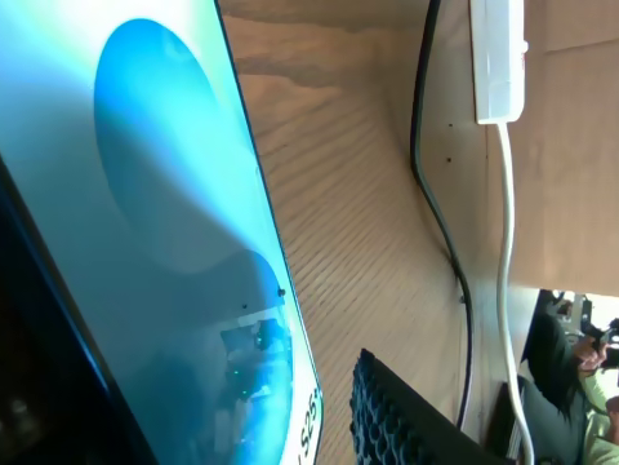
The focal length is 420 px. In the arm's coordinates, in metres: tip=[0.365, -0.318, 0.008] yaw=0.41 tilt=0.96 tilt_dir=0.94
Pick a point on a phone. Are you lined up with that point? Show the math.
Phone: at (97, 78)
Going straight down, the gripper lands at: (240, 377)
Gap right in the image ≈ -0.035 m
Gap up in the image ≈ 0.061 m
Image right, in the arm's axes = (cos(yaw), sin(yaw)) = (cos(0.41), sin(0.41)) = (0.917, 0.399)
Image up, in the arm's axes = (-sin(yaw), cos(yaw)) = (-0.399, 0.917)
Move = gap right * image right + gap up * image up = -0.035 * (0.917, 0.399) + 0.061 * (-0.399, 0.917) = (-0.056, 0.042) m
New position = tip + move = (0.365, -0.318) + (-0.056, 0.042) = (0.309, -0.276) m
Length of the move = sqrt((-0.056)^2 + 0.042^2) = 0.070 m
Lined up (within 0.02 m)? 0.070 >= 0.02, so no
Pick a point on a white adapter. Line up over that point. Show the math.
White adapter: at (499, 45)
Going straight down, the gripper lands at: (240, 377)
Gap right in the image ≈ 0.261 m
Gap up in the image ≈ 0.160 m
Image right, in the arm's axes = (cos(yaw), sin(yaw)) = (cos(0.41), sin(0.41)) = (0.917, 0.399)
Image up, in the arm's axes = (-sin(yaw), cos(yaw)) = (-0.399, 0.917)
Move = gap right * image right + gap up * image up = 0.261 * (0.917, 0.399) + 0.160 * (-0.399, 0.917) = (0.175, 0.251) m
New position = tip + move = (0.365, -0.318) + (0.175, 0.251) = (0.540, -0.067) m
Length of the move = sqrt(0.175^2 + 0.251^2) = 0.306 m
Lined up already (within 0.02 m)? 0.306 >= 0.02, so no
